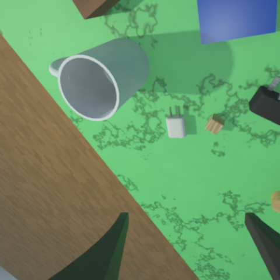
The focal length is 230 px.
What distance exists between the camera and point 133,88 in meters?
0.290

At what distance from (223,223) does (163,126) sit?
23.3cm

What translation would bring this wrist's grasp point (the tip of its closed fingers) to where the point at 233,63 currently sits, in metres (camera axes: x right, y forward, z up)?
(0.089, 0.140, 0.147)

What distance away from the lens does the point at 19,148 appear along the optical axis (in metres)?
1.964

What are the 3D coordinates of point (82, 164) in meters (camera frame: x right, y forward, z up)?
(-0.441, 1.791, -0.190)

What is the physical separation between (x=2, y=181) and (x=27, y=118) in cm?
101.5

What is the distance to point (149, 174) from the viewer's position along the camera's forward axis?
0.444m

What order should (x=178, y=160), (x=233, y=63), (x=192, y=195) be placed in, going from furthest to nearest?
(x=192, y=195)
(x=178, y=160)
(x=233, y=63)

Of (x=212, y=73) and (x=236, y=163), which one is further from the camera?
(x=236, y=163)

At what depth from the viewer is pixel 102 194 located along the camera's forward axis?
1902mm

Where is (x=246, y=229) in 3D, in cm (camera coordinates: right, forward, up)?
(20.4, 42.9, -17.2)

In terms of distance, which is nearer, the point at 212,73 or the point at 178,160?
the point at 212,73

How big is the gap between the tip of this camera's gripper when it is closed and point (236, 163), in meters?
0.249

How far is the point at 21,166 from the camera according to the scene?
82.81 inches

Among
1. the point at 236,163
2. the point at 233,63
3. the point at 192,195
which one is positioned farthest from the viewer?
the point at 192,195

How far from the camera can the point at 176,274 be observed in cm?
216.7

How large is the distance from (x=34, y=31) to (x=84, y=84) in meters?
0.141

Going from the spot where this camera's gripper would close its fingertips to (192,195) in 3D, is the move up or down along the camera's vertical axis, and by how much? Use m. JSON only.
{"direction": "down", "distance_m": 0.055}

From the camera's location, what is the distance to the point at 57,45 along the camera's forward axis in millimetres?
365

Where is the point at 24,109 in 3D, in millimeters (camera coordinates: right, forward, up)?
(-816, 1690, 214)

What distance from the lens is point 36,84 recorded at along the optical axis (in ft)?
4.989

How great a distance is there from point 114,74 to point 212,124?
0.156 meters

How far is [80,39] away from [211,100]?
21.2cm

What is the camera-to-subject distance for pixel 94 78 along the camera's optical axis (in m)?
0.333

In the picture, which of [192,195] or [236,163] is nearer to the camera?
[236,163]

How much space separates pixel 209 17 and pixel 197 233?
16.19 inches
